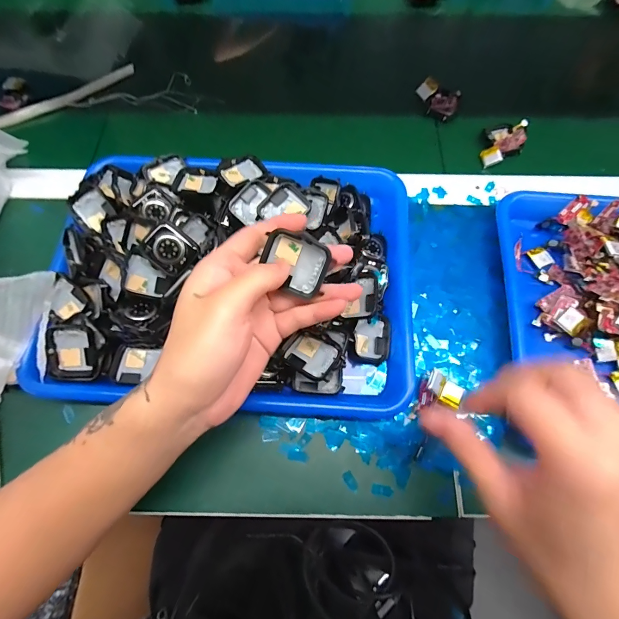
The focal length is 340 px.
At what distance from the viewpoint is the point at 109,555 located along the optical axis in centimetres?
69.8

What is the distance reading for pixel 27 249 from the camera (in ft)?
1.219

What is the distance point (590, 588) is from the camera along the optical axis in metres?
0.152

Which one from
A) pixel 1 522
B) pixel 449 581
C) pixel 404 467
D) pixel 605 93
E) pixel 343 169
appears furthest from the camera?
pixel 605 93

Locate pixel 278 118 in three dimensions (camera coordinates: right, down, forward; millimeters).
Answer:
(-41, -251, 449)

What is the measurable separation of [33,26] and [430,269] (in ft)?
2.605

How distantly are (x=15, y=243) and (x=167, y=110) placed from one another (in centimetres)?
24.5

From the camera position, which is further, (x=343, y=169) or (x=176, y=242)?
(x=343, y=169)

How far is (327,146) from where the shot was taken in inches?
18.59

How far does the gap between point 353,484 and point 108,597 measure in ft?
2.358

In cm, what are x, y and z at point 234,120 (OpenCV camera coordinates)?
(-9.8, -24.8, 44.7)

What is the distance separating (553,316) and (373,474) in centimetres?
21.4

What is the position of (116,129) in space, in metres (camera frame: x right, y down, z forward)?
(-0.247, -0.230, 0.438)

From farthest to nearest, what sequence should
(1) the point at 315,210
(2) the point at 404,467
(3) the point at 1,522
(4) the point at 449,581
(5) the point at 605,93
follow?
1. (5) the point at 605,93
2. (4) the point at 449,581
3. (1) the point at 315,210
4. (2) the point at 404,467
5. (3) the point at 1,522

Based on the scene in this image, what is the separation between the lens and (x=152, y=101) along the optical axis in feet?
1.455

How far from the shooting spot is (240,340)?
0.626ft

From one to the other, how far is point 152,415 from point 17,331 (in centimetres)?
18.6

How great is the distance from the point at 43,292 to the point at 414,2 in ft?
2.049

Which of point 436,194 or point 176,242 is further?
point 436,194

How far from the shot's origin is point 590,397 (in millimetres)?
167

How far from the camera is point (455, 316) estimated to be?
12.89 inches

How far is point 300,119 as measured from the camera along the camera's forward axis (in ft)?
1.481

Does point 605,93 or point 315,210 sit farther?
point 605,93
